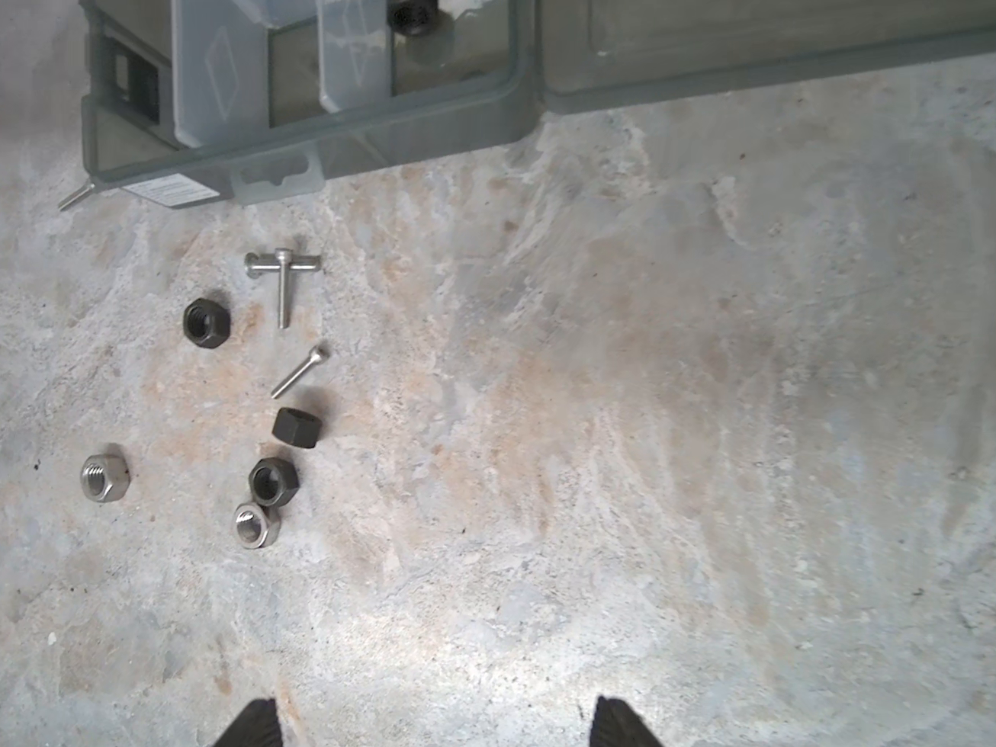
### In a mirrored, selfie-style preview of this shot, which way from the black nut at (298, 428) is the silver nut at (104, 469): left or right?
right

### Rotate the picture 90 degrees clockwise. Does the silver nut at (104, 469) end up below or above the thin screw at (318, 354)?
above

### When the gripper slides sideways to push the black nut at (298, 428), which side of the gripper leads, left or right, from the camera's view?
left

